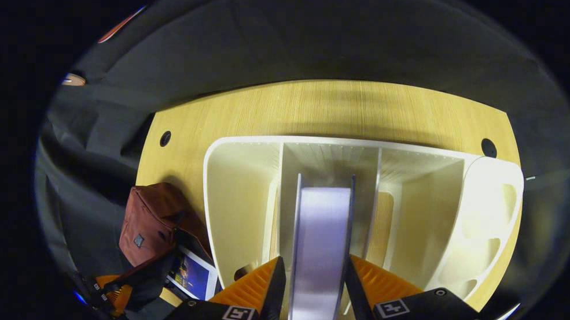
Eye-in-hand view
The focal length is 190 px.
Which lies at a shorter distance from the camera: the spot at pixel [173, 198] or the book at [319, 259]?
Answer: the book at [319, 259]
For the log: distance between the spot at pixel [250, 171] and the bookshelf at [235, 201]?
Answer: 5.3 centimeters
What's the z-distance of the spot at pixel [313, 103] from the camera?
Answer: 35.3 centimeters
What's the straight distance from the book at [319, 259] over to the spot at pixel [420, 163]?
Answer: 13.9 centimeters
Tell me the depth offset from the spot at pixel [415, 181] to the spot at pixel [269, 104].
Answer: 16.1 centimeters
